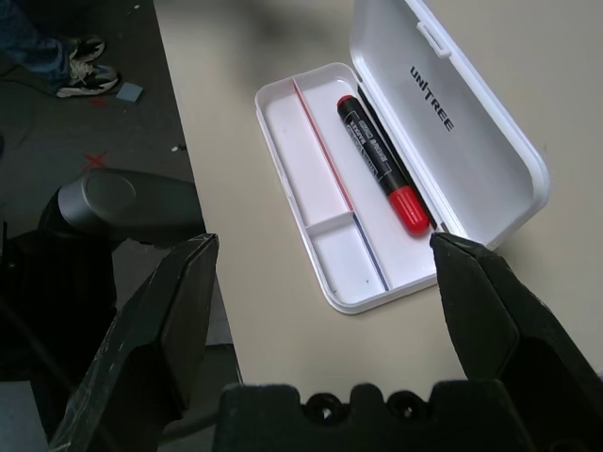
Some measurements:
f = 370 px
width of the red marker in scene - 1.7 centimeters
